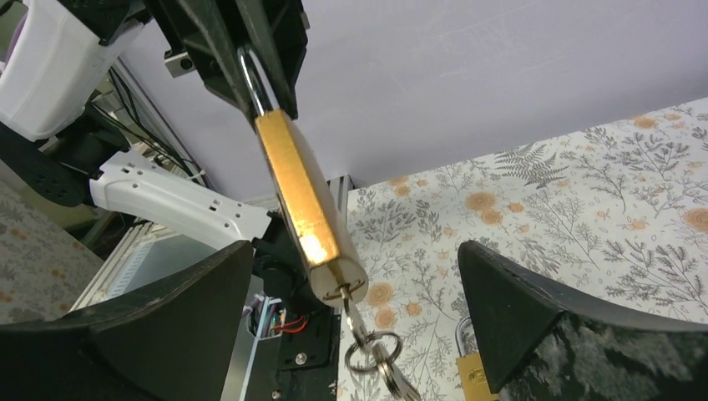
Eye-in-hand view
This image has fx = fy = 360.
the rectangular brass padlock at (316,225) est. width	0.013 meters
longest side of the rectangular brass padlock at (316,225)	0.054 meters
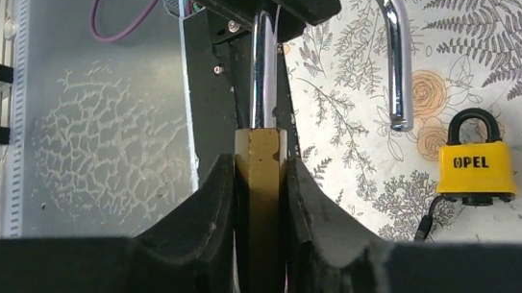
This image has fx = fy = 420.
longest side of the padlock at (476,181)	0.069 meters
